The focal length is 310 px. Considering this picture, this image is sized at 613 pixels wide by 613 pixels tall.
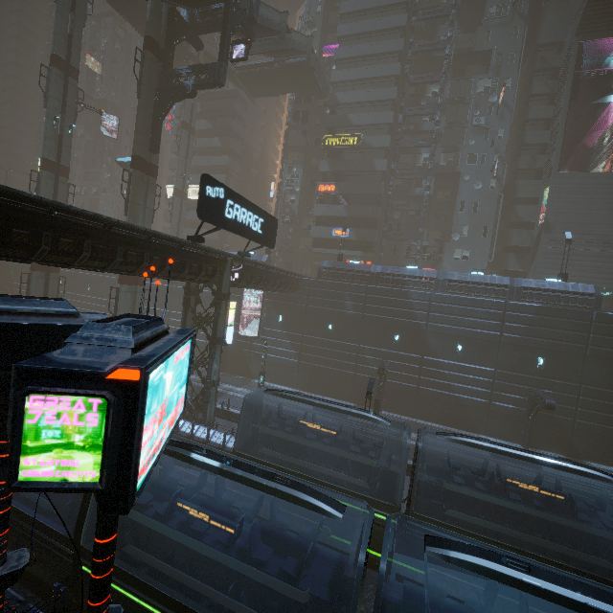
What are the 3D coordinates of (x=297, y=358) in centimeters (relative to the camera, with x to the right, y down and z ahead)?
(-97, 557, 3269)

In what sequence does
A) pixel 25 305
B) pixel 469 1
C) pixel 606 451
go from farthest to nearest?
pixel 469 1, pixel 606 451, pixel 25 305

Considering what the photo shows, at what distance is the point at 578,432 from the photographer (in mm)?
24750

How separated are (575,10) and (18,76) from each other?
109 m

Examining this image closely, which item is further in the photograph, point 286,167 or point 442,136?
point 286,167

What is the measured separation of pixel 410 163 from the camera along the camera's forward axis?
1617 inches

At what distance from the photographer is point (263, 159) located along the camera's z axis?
2349 inches

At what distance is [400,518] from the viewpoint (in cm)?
1518

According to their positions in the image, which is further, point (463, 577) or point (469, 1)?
point (469, 1)

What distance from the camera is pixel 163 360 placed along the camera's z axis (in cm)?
363

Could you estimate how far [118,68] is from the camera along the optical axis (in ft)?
196

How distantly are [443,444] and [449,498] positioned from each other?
10.7 m

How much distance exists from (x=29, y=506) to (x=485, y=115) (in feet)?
171

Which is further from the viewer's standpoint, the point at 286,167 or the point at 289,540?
the point at 286,167

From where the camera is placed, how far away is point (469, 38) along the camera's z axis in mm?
38750

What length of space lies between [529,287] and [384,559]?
1059 inches

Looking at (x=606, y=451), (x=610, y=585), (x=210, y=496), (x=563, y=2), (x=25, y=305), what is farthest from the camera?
(x=563, y=2)

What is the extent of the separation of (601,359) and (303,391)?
84.0ft

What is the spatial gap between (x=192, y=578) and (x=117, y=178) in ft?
234

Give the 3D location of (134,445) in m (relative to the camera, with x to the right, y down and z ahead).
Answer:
(-1.73, 1.40, 3.09)

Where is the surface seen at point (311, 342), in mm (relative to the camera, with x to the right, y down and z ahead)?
(553, 3768, 32156)

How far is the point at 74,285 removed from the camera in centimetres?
4472

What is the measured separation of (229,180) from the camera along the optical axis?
166 ft
